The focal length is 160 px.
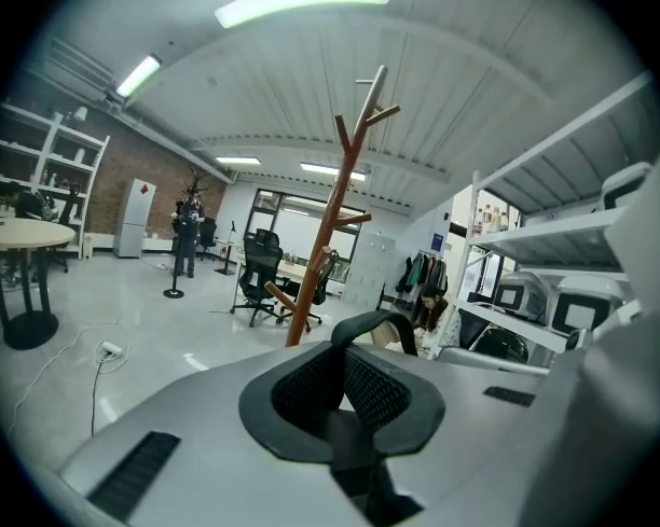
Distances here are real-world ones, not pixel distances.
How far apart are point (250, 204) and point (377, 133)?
4.018 meters

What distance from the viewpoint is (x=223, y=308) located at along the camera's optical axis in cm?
197.4

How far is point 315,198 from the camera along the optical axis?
4.322 meters

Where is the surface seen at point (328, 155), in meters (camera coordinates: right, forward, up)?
(-0.035, 2.777, 2.061)

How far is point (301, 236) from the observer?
4.450m

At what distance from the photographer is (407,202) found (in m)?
3.758

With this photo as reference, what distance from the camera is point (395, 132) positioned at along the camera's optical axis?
5.750ft

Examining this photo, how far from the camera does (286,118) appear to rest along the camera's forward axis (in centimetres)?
196.3

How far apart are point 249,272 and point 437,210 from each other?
4632 mm

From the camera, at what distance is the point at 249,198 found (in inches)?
176.64

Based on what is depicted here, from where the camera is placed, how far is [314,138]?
235.7 centimetres

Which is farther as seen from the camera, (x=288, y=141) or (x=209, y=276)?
(x=209, y=276)

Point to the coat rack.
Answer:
(320, 250)

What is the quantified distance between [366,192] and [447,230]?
2438 mm

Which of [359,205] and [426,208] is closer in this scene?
[426,208]

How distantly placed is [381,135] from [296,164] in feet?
7.241

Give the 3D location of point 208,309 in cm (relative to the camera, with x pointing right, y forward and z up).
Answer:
(-158.0, 179.7, -60.2)
